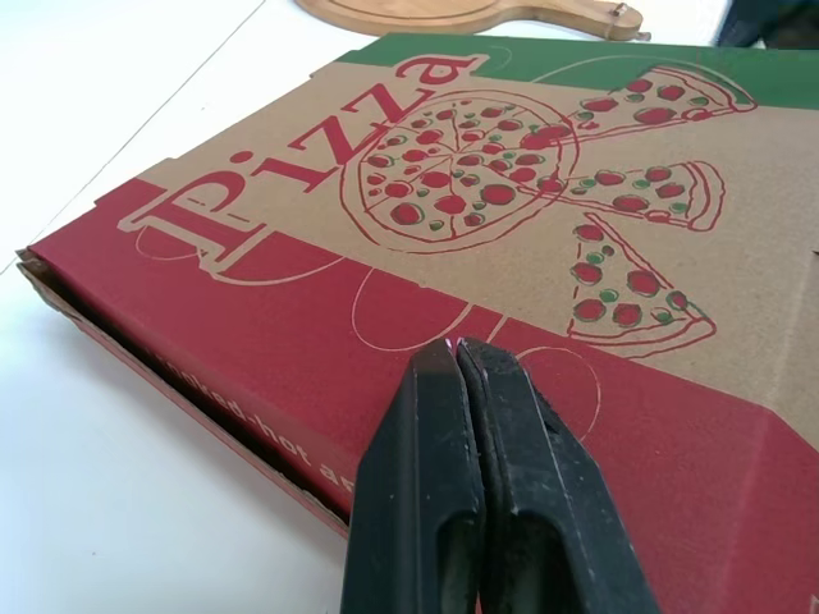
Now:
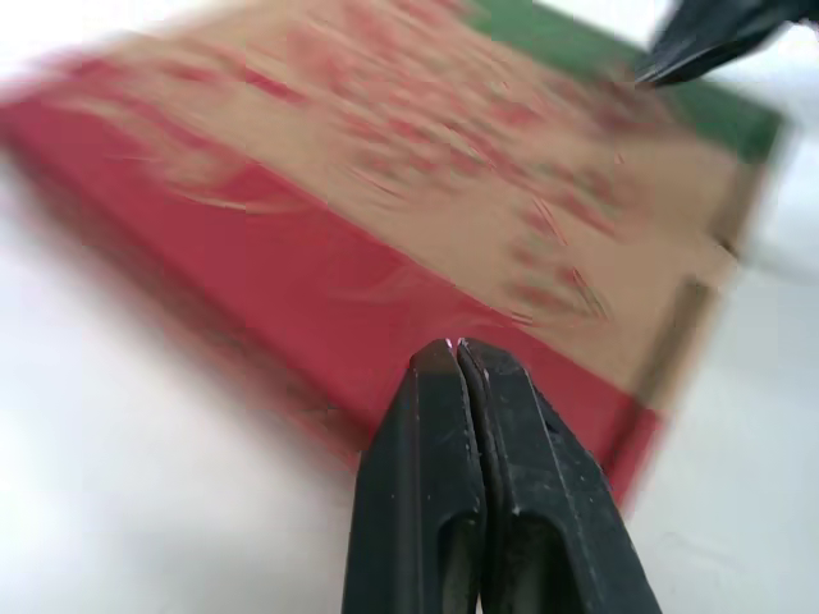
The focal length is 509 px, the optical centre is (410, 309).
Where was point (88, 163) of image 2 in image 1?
[116, 300]
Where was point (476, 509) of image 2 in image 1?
on the gripper
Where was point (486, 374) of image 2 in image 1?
on the gripper
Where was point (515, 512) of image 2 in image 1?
on the gripper
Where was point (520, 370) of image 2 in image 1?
on the gripper
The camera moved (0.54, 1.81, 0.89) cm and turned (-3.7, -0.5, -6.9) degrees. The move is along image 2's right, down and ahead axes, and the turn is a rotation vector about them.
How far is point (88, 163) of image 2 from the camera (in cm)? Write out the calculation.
Match in image 1: (116, 300)
Lens distortion: small
Corrected for the turn = (116, 300) rotated by (3.7, 0.5, 6.9) degrees = (125, 232)
Shift in y = 232 − 163 = 69 px
Pixels from centre = 232 − 309 = -77 px
Depth = (focal length × move down − pixels from centre × move ahead) / shift = (509 × 1.81 − (-77) × 0.89) / 69 = (921.29 − (-68.53)) / 69 = 989.82 / 69 = 14.3 cm
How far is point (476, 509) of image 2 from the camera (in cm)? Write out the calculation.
Match in image 1: it moves with the camera, so can't triangulate
Depth ≈ 5.7 cm
